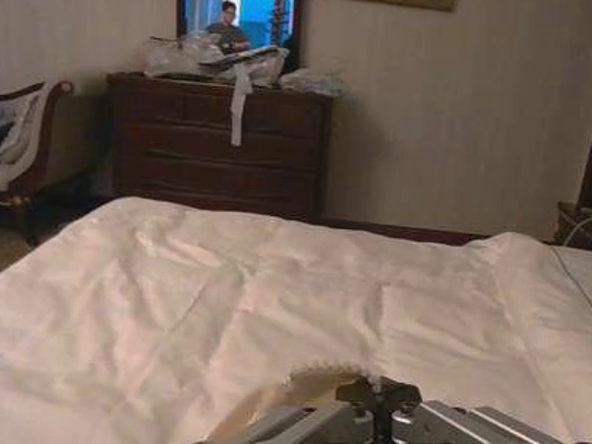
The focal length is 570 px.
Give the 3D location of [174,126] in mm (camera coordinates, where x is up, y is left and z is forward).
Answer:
(504, 635, 3144)

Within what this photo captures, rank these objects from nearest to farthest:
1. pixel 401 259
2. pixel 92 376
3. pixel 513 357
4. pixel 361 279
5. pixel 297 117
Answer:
pixel 92 376 < pixel 513 357 < pixel 361 279 < pixel 401 259 < pixel 297 117

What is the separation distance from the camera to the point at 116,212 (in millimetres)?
1601

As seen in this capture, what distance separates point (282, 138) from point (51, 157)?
1.178 meters

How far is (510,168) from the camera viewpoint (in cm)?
352.1

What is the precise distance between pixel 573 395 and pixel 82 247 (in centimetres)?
107.5

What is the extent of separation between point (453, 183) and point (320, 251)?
233.1 cm

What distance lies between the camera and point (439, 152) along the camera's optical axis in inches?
139.44

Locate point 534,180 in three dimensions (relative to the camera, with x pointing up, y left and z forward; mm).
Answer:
(265, -1507, 3524)

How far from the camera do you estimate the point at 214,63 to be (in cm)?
310.9

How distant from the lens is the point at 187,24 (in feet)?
11.296

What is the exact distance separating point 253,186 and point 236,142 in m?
0.257

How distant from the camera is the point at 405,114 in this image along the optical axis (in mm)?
3501

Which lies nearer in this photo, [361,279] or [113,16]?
[361,279]

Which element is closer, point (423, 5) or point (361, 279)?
point (361, 279)

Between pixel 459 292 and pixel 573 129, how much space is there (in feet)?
8.496

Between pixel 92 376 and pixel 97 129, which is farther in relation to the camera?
pixel 97 129

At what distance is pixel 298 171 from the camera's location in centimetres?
314.1

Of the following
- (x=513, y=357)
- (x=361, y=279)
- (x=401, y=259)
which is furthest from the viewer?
(x=401, y=259)

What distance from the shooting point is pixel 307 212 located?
3.194m

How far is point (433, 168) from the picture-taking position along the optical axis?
11.730ft

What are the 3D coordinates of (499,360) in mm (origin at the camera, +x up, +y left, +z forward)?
(-243, -357, 965)

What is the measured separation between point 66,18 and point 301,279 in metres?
2.972
